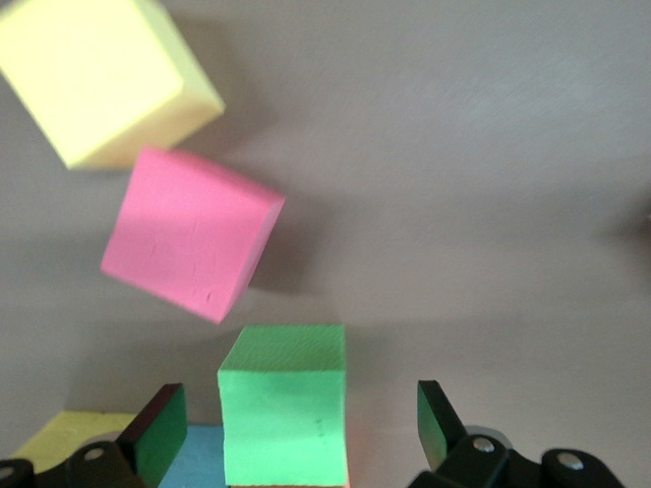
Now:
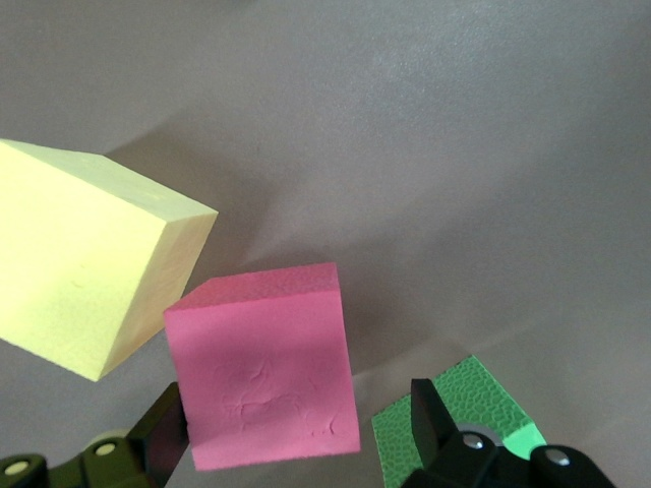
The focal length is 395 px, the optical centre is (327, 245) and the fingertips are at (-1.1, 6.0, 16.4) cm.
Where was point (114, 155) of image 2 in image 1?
[176, 16]
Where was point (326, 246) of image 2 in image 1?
[287, 183]
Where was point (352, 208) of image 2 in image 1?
[322, 169]
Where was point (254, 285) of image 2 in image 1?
[218, 172]
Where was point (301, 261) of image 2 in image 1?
[262, 180]
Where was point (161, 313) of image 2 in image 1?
[140, 150]
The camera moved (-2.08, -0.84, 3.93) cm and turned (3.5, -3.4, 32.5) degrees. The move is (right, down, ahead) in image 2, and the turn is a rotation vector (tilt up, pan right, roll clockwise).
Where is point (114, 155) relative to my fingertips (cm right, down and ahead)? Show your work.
In image 1: (176, 16)
Lens distortion: small
Corrected for the turn = (176, 16) rotated by (-3.5, 3.4, -32.5) degrees = (118, 155)
Disparity in x = 118 - 114 = 4 px, too small to triangulate
Depth by eye ≈ 18.1 cm
Right of the camera ≈ -9.9 cm
Down from the camera ≈ -4.2 cm
Offset = (right, down, depth) - fingertips = (-9.9, -4.2, 18.1) - (-1.1, 6.0, 16.4) = (-8.8, -10.2, 1.7) cm
Between the fingers? no
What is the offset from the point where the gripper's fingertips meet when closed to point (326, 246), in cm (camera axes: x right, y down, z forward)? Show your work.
In image 1: (287, 183)
Lens distortion: small
Corrected for the turn = (287, 183) rotated by (-3.5, 3.4, -32.5) degrees = (289, 231)
Disparity in x = 289 - 326 = -37 px
Pixels from centre = 289 - 327 = -38 px
Depth = (focal length * move right - pixels from centre * move ahead) / disparity = (395 * (-2.08) - (-38) * 3.93) / (-37) = (-821.6 - (-149.34)) / (-37) = -672.26 / (-37) = 18.2 cm
Right of the camera = (x - centre x) * depth / focal length = (326 - 327) * 18.2 / 395 = 0.0 cm
Down from the camera = (y - centre y) * depth / focal length = (246 - 245) * 18.2 / 395 = 0.0 cm
Offset = (right, down, depth) - fingertips = (0.0, 0.0, 18.2) - (-1.1, 6.0, 16.4) = (1.1, -6.0, 1.8) cm
Between the fingers? no
